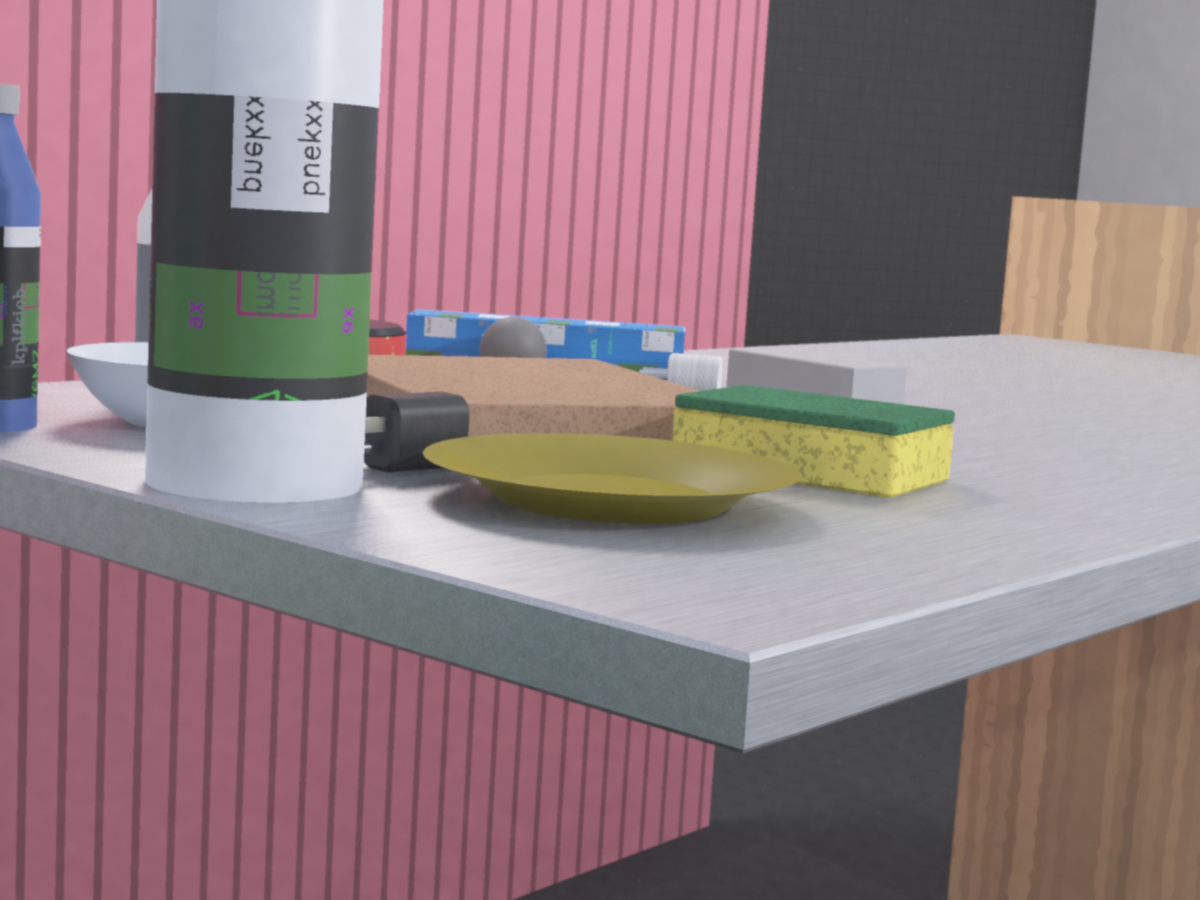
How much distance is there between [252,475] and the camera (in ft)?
2.346

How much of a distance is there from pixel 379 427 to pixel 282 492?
87mm

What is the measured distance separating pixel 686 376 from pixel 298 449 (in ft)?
1.532

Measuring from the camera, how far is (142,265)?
3.273ft

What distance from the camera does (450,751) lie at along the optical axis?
185.8 centimetres

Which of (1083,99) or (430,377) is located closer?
(430,377)

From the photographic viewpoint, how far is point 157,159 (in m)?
0.719

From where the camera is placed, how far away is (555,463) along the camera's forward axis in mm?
810

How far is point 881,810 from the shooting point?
2.322m

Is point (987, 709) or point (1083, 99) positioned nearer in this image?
point (987, 709)

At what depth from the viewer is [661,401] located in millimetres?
954

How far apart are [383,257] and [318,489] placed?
0.988 metres

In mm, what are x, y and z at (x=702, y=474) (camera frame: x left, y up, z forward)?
(-45, -11, 800)

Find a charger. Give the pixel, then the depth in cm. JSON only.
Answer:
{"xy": [690, 371], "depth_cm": 115.1}

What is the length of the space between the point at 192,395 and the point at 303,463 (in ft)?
0.164

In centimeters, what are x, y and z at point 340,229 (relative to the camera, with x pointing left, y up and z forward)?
(10.1, 8.6, 71.7)

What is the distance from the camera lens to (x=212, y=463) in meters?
0.715

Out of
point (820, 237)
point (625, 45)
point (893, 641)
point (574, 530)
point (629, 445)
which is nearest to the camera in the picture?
point (893, 641)
